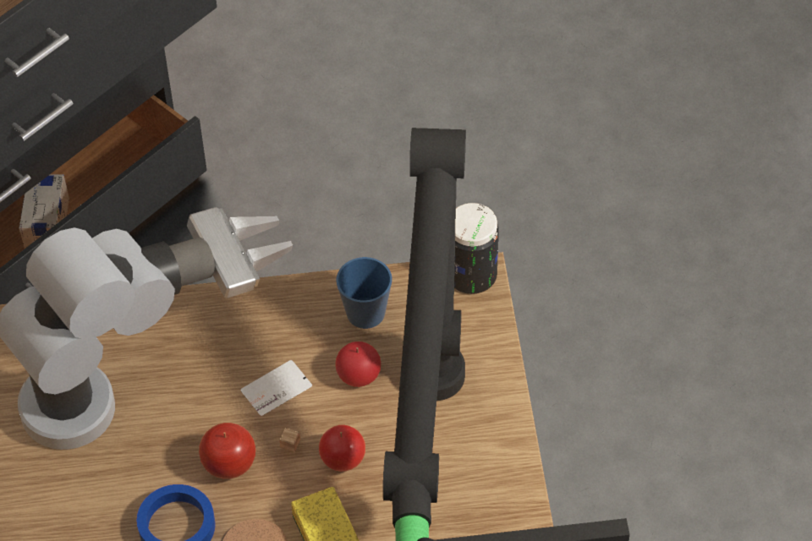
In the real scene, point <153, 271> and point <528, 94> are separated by 1.4 m, point to point.
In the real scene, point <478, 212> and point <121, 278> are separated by 0.5 m, point to point.
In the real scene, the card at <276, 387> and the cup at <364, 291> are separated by 0.2 m, point to point.
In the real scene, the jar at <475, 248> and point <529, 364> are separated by 0.8 m, point to point.
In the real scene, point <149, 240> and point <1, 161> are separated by 0.6 m, point to point.
